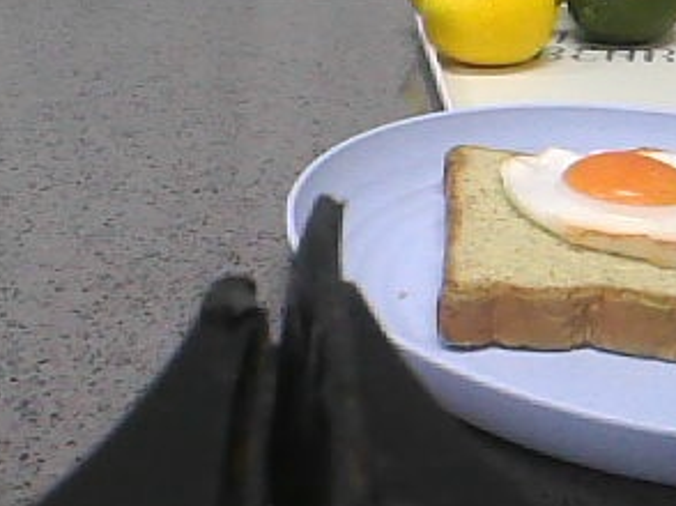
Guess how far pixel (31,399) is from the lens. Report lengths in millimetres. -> 307 millimetres.
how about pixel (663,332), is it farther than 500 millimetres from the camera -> No.
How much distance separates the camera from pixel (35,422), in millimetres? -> 299 millimetres.
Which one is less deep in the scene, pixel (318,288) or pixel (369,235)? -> Pixel (318,288).
